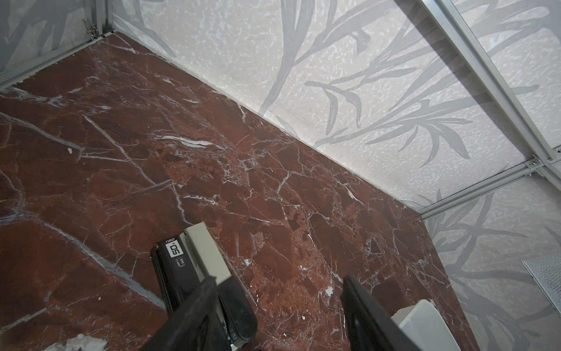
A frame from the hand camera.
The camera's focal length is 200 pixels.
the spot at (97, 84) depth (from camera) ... 13.0 in
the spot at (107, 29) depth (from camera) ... 16.9 in
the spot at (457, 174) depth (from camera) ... 28.2 in
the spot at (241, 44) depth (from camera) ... 18.2 in
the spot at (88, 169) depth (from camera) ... 10.3 in
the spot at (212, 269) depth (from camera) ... 9.4 in
